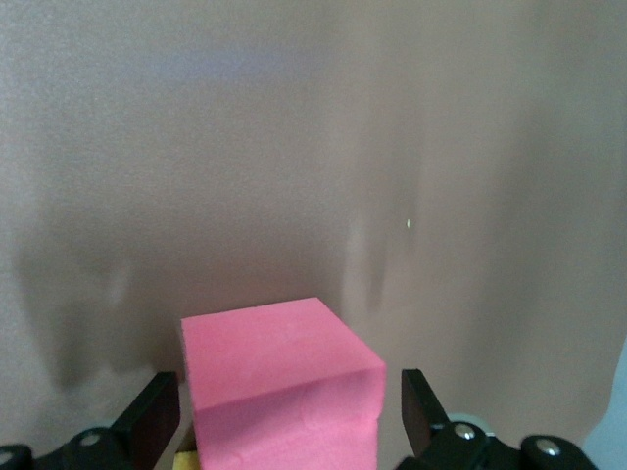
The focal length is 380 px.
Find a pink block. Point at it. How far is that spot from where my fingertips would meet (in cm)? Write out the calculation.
Where the fingertips would meet: at (290, 374), depth ~ 16.4 cm
Pink block: at (288, 387), depth ~ 10.9 cm
Ahead = object depth - fingertip depth = 10.9 - 16.4 = -5.5 cm
Right of the fingertips ~ 0.3 cm
Down from the fingertips ~ -1.6 cm
Straight-line distance = sqrt(ahead**2 + right**2 + down**2) = sqrt((-5.5)**2 + 0.3**2 + (-1.6)**2) = 5.7 cm
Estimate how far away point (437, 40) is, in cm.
18.5
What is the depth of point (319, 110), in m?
0.161
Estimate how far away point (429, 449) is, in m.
0.095
